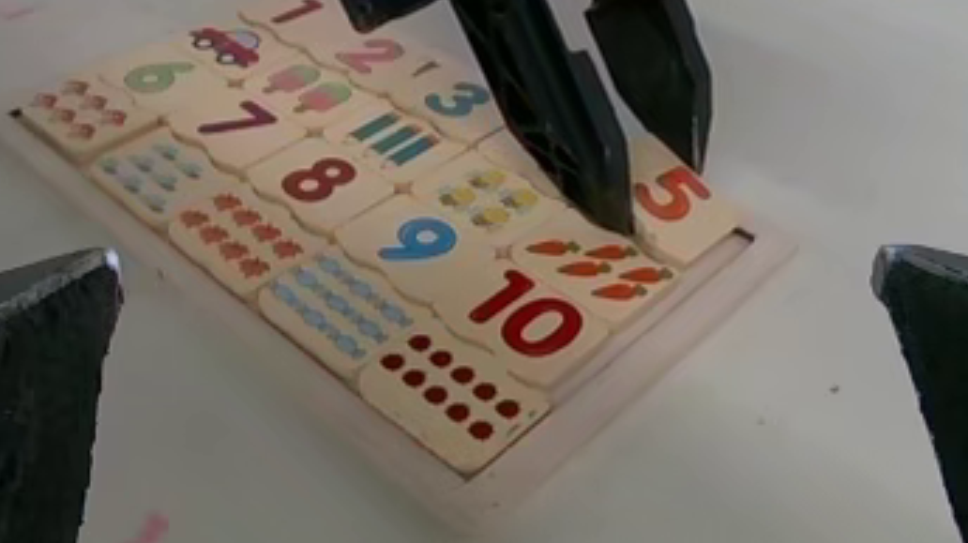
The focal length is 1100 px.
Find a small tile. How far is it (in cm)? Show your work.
Position in the image: (434, 384)
Endpoints: (392, 349), (511, 443)
Span in pixels = √((511 - 392)² + (443 - 349)²) = 152 px
Actual span ≈ 3.6 cm
Depth = focal length × actual span / span in pixels = 1100 × 3.6 / 152 = 26.1 cm
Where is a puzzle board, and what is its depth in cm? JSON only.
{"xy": [316, 178], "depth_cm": 30.4}
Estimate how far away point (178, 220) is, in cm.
29.1
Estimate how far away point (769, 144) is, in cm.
32.1
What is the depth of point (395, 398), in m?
0.246
